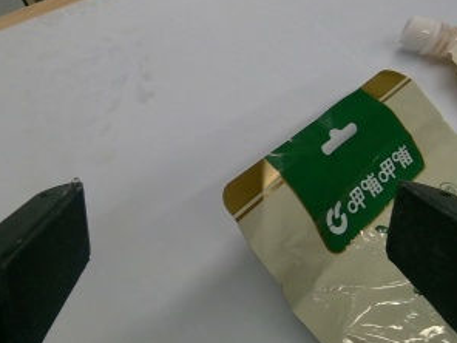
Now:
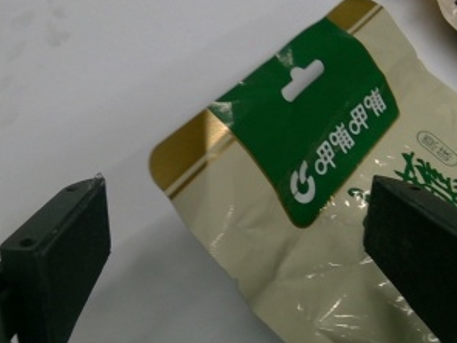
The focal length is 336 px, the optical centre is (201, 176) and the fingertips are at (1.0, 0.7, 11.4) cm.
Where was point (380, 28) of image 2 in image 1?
[408, 97]
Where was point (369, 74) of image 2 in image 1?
[397, 134]
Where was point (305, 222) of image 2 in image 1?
[337, 249]
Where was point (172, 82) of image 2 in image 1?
[235, 133]
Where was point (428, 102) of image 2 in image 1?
[452, 158]
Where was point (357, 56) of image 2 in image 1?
[386, 119]
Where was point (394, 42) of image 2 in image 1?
[421, 108]
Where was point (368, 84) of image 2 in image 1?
[396, 142]
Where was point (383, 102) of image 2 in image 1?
[410, 157]
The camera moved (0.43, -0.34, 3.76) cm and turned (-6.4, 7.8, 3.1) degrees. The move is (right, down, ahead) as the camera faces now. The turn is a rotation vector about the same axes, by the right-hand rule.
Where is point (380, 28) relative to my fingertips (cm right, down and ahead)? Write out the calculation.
Same point in image 1: (408, 97)
Lens distortion: small
Corrected for the turn = (408, 97) rotated by (6.4, -7.8, -3.1) degrees = (350, 54)
Shift in x = 350 − 380 = -30 px
Pixels from centre = 350 − 201 = 149 px
Depth = (focal length × move right − pixels from centre × move ahead) / shift = (336 × 0.43 − 149 × 3.76) / (-30) = (144.48 − 560.24) / (-30) = -415.76 / (-30) = 13.9 cm
Right of the camera = (x − centre x) × depth / focal length = (380 − 201) × 13.9 / 336 = 7.4 cm
Down from the camera = (y − centre y) × depth / focal length = (28 − 176) × 13.9 / 336 = -6.1 cm
Offset = (right, down, depth) − fingertips = (7.4, -6.1, 13.9) − (1.0, 0.7, 11.4) = (6.4, -6.8, 2.5) cm
Between the fingers? no
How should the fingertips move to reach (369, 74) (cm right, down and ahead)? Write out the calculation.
Same point in image 1: (397, 134)
Lens distortion: small
Corrected for the turn = (397, 134) rotated by (6.4, -7.8, -3.1) degrees = (340, 90)
Shift in x = 340 − 369 = -29 px
Pixels from centre = 340 − 201 = 139 px
Depth = (focal length × move right − pixels from centre × move ahead) / shift = (336 × 0.43 − 139 × 3.76) / (-29) = (144.48 − 522.64) / (-29) = -378.16 / (-29) = 13.0 cm
Right of the camera = (x − centre x) × depth / focal length = (369 − 201) × 13.0 / 336 = 6.5 cm
Down from the camera = (y − centre y) × depth / focal length = (74 − 176) × 13.0 / 336 = -3.9 cm
Offset = (right, down, depth) − fingertips = (6.5, -3.9, 13.0) − (1.0, 0.7, 11.4) = (5.5, -4.6, 1.6) cm
Between the fingers? no
